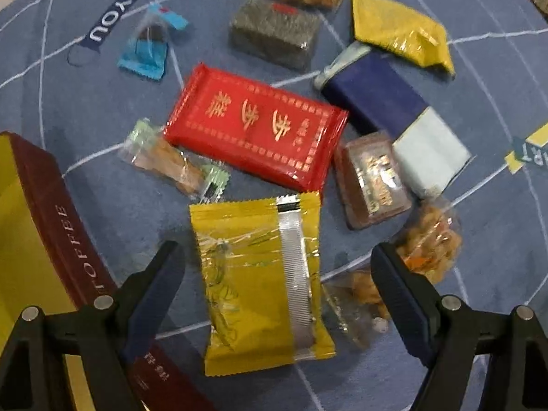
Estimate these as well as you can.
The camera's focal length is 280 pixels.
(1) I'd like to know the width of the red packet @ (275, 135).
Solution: 5.4 centimetres
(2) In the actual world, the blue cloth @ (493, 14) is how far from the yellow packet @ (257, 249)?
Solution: It comes to 39.2 centimetres.
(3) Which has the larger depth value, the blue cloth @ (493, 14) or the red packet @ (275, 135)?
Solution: Probably the blue cloth.
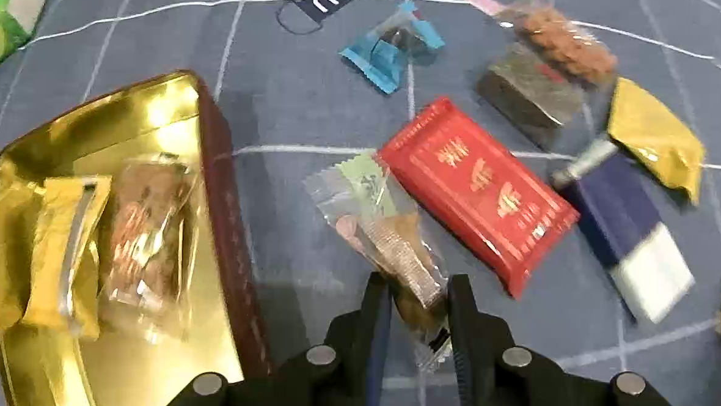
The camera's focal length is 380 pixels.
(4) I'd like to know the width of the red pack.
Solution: 5.4 centimetres
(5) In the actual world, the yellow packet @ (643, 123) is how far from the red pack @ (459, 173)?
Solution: It comes to 14.3 centimetres.
